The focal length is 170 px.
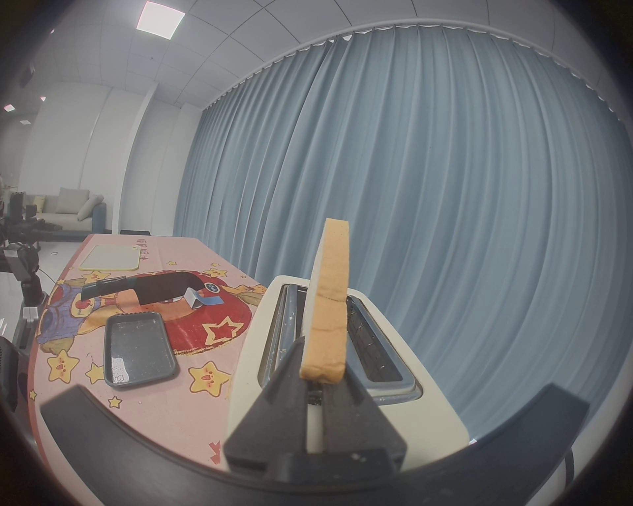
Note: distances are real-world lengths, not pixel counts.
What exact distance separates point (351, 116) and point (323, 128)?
20.2cm

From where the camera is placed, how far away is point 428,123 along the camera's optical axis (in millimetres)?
661

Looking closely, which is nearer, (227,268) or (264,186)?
(227,268)

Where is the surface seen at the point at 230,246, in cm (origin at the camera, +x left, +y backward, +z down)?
(82.6, -155.5, -5.5)

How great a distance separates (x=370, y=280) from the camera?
2.743ft

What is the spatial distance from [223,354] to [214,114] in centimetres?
352.1

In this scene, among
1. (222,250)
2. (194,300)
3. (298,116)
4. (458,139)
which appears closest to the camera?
(194,300)

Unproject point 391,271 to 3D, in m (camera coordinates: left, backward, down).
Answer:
(-0.367, -0.797, 0.092)

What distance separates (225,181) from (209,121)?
1.870m

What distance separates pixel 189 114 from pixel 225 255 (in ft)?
11.345

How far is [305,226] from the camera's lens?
1.098 m

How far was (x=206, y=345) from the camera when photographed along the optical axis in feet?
0.782

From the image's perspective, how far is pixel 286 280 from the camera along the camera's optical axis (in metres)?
0.216

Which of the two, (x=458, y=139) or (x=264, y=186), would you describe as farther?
(x=264, y=186)

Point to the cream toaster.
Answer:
(417, 422)

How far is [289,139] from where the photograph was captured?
113.2 cm

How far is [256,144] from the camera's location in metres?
1.344

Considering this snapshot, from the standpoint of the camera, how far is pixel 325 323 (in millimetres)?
65
